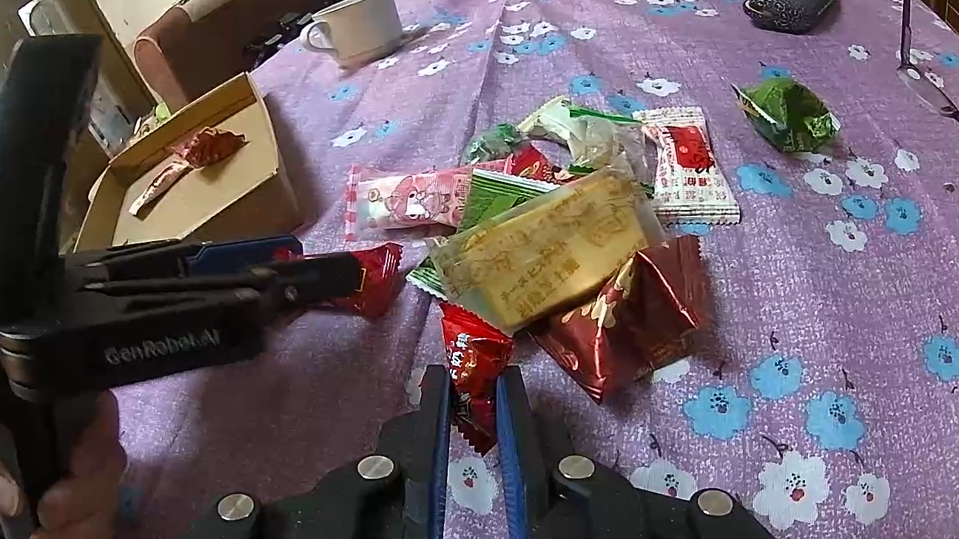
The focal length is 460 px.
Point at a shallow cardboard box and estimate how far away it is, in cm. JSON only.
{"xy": [240, 198], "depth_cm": 23.1}
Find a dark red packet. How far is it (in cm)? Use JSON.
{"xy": [479, 351], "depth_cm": 11.7}
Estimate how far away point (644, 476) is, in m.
0.116
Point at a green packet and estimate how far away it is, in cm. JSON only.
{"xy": [495, 194], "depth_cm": 19.3}
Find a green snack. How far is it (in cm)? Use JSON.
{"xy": [787, 114], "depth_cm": 16.9}
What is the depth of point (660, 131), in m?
0.200
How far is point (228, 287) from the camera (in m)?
0.131
